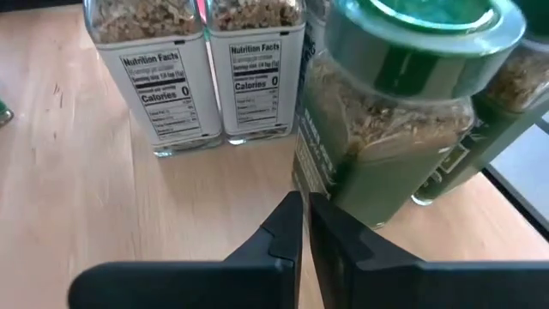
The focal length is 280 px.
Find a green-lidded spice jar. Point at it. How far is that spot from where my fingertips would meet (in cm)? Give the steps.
Where the fingertips would meet: at (306, 203), depth ≈ 10.9 cm
Green-lidded spice jar: at (386, 120), depth ≈ 7.4 cm
Forward = object depth - fingertip depth = 7.4 - 10.9 = -3.5 cm
Right of the fingertips ≈ 1.8 cm
Down from the fingertips ≈ -2.8 cm
Straight-line distance = √(forward² + right² + down²) = √((-3.5)² + 1.8² + (-2.8)²) = 4.8 cm
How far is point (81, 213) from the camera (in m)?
0.190
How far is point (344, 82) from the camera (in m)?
0.079
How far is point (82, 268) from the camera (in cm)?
16.9
